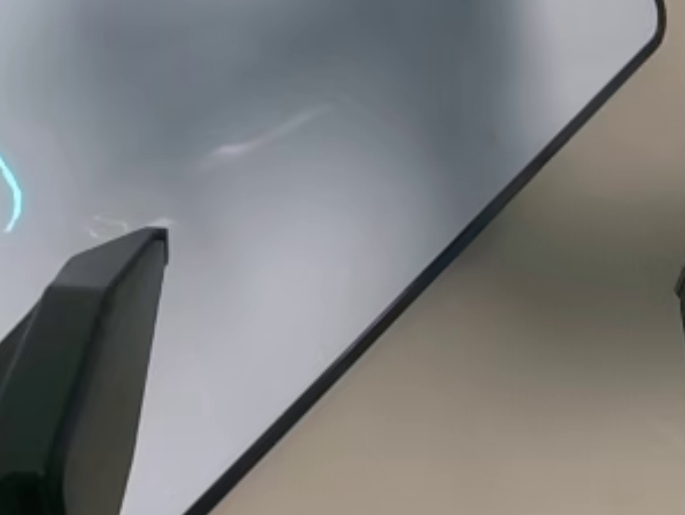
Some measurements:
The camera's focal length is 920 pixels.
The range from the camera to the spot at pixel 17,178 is 187 mm.
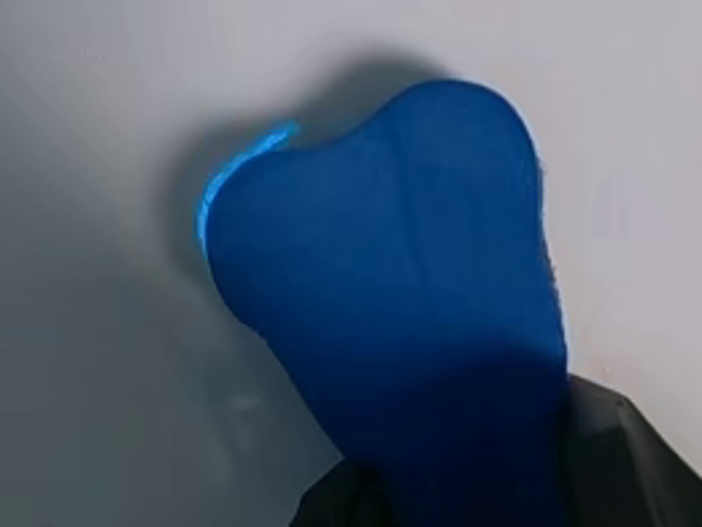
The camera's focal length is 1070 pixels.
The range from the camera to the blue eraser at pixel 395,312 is 128 mm.
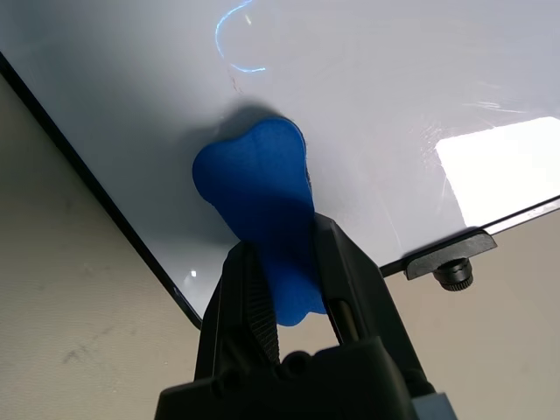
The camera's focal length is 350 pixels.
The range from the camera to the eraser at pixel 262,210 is 124 mm.
